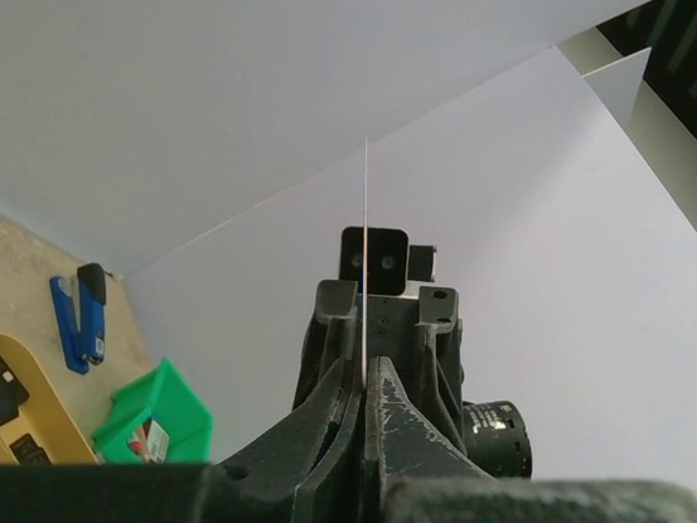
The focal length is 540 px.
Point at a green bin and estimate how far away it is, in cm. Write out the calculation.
Location: (172, 402)
Edges: (109, 412), (206, 410)
Apparent size = √((206 − 109)² + (412 − 410)²) = 97 px
Actual size ≈ 13.5 cm
Depth = focal length × actual size / apparent size = 540 × 13.5 / 97 = 75.2 cm
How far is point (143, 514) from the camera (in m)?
0.031
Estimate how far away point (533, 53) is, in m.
1.029
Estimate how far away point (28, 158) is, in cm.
66.4
